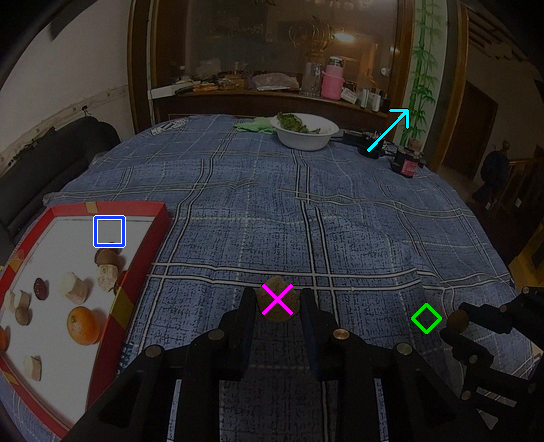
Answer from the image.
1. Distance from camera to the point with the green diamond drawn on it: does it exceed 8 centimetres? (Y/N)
Y.
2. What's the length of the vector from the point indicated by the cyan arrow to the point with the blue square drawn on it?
Approximately 107.7 centimetres.
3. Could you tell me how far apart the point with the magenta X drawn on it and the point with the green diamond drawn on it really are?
Approximately 15.7 centimetres.
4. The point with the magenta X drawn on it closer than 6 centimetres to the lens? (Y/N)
N.
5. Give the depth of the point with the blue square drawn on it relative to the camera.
Approximately 20.3 centimetres.
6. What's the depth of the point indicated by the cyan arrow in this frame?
Approximately 64.5 centimetres.
